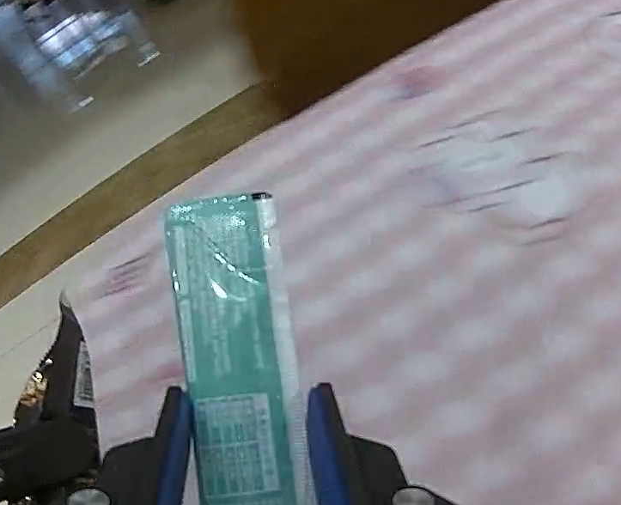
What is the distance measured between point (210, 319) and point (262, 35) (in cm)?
25.0

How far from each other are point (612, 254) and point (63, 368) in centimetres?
21.3

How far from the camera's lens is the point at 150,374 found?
231mm

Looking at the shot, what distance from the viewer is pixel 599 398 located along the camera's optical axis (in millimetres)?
163

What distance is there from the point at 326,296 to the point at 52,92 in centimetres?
266.4

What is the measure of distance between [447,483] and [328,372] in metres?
0.066

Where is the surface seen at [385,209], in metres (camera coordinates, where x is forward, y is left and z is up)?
(0.243, -0.035, 0.020)

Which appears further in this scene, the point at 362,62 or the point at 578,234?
the point at 362,62

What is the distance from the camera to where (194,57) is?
2.005m

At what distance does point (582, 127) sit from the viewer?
23.4 cm

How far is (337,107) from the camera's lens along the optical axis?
29.5 centimetres

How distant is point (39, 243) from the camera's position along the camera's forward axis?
1597mm

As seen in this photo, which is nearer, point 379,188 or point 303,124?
point 379,188

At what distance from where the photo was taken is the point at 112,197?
5.259ft

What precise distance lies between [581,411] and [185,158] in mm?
1538

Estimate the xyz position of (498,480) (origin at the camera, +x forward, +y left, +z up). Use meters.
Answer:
(0.160, -0.066, -0.076)

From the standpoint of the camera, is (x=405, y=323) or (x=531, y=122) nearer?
(x=405, y=323)

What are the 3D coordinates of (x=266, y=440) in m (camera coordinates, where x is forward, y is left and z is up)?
(0.112, 0.009, -0.042)

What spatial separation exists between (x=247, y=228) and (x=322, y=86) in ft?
0.759

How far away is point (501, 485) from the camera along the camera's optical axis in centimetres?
15.9

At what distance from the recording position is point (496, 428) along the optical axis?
17.1 centimetres

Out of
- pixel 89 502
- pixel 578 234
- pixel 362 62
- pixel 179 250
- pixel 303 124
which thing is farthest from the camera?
pixel 362 62

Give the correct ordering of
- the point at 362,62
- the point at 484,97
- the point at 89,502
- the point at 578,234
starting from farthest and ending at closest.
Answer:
the point at 362,62 > the point at 484,97 > the point at 578,234 > the point at 89,502
